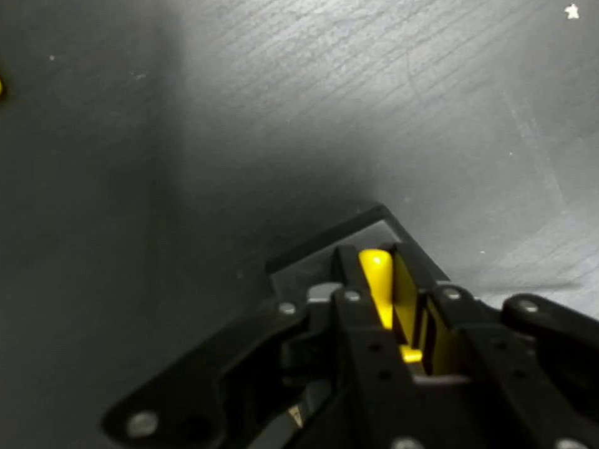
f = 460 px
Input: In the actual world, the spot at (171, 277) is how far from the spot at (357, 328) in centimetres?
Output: 11.2
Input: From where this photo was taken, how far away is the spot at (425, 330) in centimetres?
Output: 13.9
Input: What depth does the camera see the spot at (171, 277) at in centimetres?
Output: 19.3
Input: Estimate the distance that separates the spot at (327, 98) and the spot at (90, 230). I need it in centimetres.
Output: 11.1
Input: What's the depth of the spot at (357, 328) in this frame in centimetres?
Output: 10.4
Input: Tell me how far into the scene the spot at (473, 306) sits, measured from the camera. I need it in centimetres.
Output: 12.4
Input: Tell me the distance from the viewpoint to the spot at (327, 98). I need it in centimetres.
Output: 18.3
